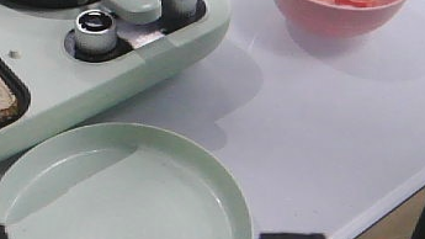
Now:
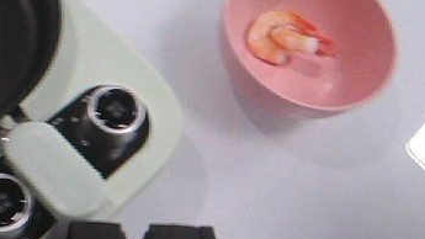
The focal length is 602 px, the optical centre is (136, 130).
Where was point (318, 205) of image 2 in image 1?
[358, 99]
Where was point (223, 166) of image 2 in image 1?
[276, 72]
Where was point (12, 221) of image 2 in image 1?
[102, 30]
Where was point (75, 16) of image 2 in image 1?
out of view
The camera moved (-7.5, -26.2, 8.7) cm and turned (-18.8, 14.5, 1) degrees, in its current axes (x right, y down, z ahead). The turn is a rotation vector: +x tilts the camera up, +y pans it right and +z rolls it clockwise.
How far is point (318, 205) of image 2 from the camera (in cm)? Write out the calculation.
In image 1: (358, 99)
Lens distortion: small
Without the rotation = (358, 99) rotated by (18.8, -14.5, -1) degrees = (203, -106)
Disparity in y = -106 - 205 = -311 px
Pixels from centre = -106 - 130 = -236 px
Depth = (focal length * move down - pixels from centre * move ahead) / disparity = (602 * (-26.2) - (-236) * 8.7) / (-311) = (-15772.4 - (-2053.2)) / (-311) = -13719.2 / (-311) = 44.1 cm
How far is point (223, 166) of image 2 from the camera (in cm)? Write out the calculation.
In image 1: (276, 72)
Lens distortion: small
Without the rotation = (276, 72) rotated by (18.8, -14.5, -1) degrees = (122, -140)
Disparity in y = -140 - 166 = -306 px
Pixels from centre = -140 - 130 = -270 px
Depth = (focal length * move down - pixels from centre * move ahead) / disparity = (602 * (-26.2) - (-270) * 8.7) / (-306) = (-15772.4 - (-2349)) / (-306) = -13423.4 / (-306) = 43.9 cm
